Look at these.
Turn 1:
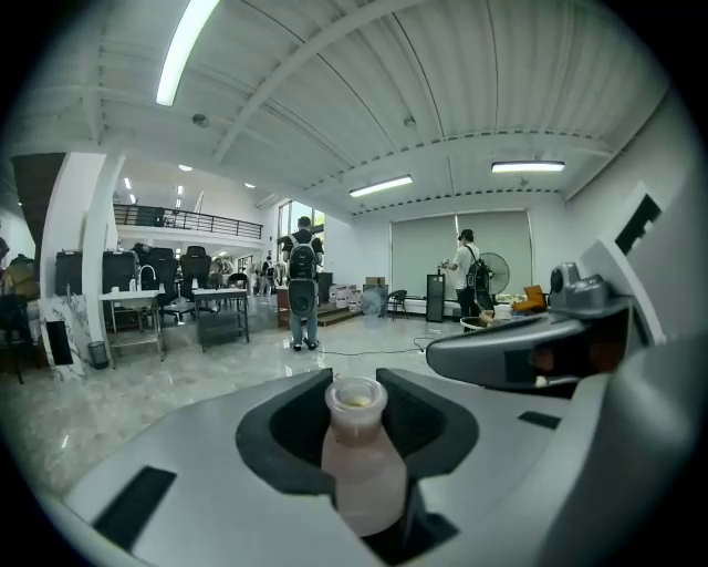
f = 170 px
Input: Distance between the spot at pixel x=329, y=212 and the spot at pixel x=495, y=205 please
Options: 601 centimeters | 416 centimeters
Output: 416 centimeters
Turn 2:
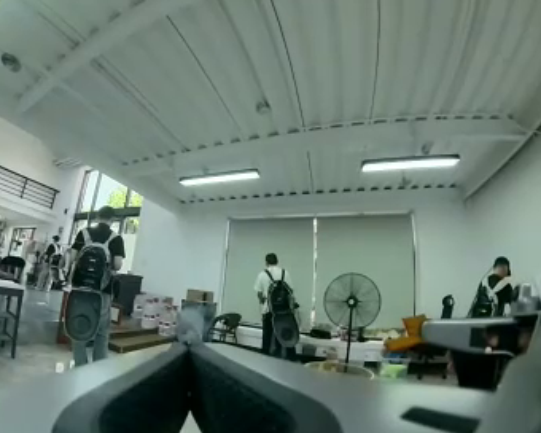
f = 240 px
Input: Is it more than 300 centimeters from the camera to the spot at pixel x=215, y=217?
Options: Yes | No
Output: Yes
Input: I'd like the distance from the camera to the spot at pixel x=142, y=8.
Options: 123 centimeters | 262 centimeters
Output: 123 centimeters
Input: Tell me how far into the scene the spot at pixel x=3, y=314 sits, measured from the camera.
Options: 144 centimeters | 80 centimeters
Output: 144 centimeters
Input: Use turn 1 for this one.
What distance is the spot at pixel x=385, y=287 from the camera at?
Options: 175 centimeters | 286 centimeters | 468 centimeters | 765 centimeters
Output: 468 centimeters
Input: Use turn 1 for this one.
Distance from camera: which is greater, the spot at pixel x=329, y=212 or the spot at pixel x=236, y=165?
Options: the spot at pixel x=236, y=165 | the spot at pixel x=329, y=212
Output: the spot at pixel x=329, y=212
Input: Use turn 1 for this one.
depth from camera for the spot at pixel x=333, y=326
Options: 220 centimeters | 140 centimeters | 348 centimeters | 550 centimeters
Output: 348 centimeters
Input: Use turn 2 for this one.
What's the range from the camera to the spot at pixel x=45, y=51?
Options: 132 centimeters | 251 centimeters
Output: 132 centimeters
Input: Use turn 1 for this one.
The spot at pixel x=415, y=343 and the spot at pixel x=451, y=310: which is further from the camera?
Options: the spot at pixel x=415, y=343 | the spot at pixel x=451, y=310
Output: the spot at pixel x=451, y=310
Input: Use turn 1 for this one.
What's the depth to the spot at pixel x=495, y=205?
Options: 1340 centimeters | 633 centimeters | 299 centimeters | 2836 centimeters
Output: 299 centimeters
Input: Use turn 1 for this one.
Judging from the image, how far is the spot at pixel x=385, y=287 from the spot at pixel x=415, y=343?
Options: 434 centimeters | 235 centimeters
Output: 235 centimeters
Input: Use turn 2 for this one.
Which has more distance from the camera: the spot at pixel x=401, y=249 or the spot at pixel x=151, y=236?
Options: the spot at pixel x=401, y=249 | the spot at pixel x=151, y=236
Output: the spot at pixel x=151, y=236
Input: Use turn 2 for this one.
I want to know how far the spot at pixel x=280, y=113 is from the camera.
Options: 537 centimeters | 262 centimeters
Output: 262 centimeters
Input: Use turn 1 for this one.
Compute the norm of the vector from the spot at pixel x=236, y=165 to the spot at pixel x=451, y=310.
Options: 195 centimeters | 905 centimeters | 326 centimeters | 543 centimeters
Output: 543 centimeters
